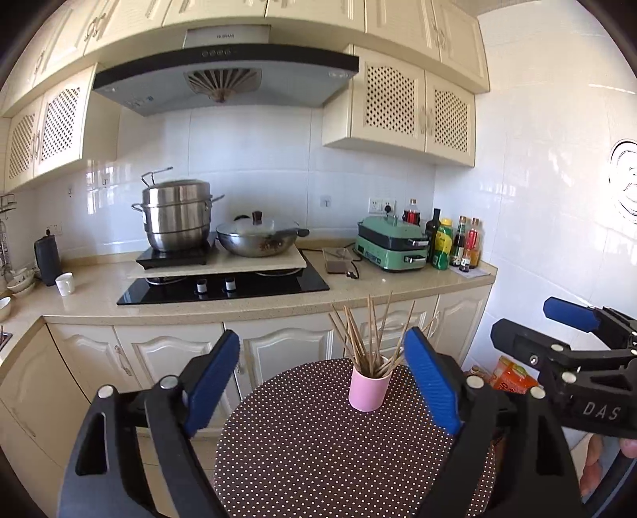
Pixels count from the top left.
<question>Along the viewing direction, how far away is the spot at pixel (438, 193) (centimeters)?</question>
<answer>137.7cm from the camera.</answer>
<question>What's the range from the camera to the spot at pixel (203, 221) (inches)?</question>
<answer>32.4in.</answer>
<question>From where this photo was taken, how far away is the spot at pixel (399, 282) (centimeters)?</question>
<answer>The spot at pixel (399, 282) sits about 91.7cm away.</answer>
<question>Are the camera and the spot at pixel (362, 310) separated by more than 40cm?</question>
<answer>Yes</answer>
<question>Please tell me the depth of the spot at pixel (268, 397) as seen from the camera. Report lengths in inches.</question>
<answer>It's about 19.4in away.</answer>
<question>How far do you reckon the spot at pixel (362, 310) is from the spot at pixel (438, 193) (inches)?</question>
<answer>It comes to 40.6in.</answer>
